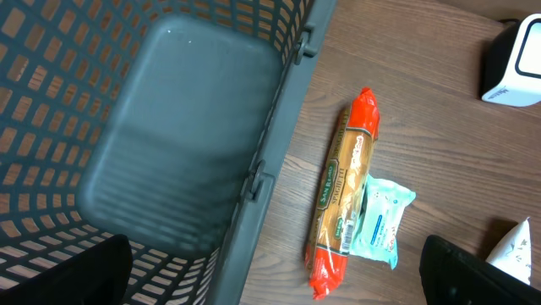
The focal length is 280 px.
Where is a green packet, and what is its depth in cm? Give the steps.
Location: (387, 197)
Edge pixels: (371, 258), (392, 182)
Span in pixels = √((392 - 371)² + (258 - 182)²) = 79 px
True span ≈ 12.2 cm
Depth = focal length · true span / span in pixels = 280 · 12.2 / 79 = 43.2 cm
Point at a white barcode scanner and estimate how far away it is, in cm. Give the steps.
Location: (511, 77)
Edge pixels: (510, 26), (510, 105)
Span in pixels = 105 - 26 = 79 px
True span ≈ 13.1 cm
Depth = focal length · true span / span in pixels = 280 · 13.1 / 79 = 46.4 cm
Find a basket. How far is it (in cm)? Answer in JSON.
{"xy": [155, 87], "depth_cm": 44.1}
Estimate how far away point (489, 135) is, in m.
0.481
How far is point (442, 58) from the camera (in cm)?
49.9
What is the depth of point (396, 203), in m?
0.421
